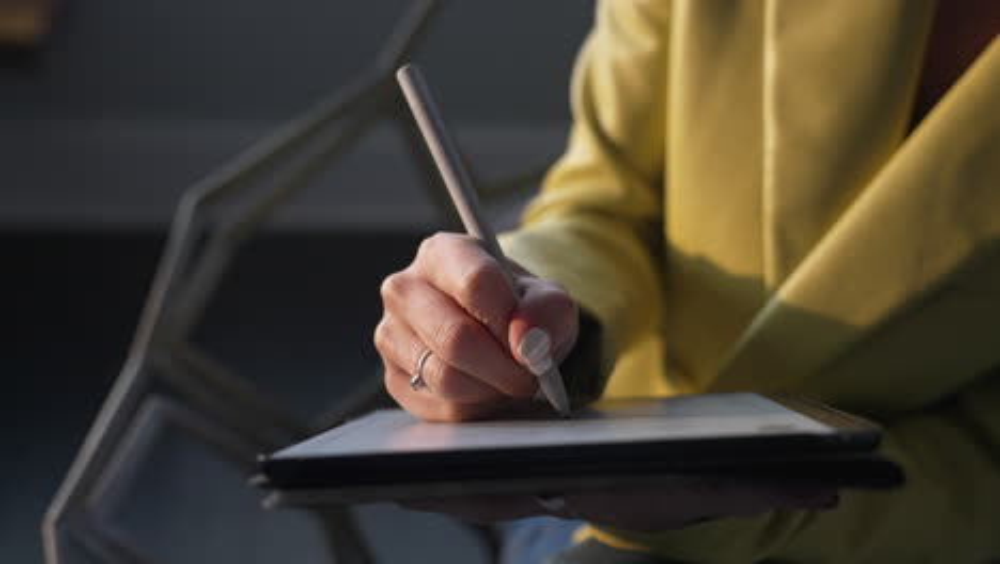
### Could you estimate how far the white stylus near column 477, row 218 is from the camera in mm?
About 861 millimeters from the camera.

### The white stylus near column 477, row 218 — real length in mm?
Roughly 163 millimeters.

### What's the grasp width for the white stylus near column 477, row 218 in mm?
About 8 millimeters, judging by the image.

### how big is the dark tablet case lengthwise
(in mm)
I'd guess 216 millimeters.

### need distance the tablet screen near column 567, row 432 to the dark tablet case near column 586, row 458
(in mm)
46 millimeters or so.

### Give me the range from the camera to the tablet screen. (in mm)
Roughly 744 millimeters.

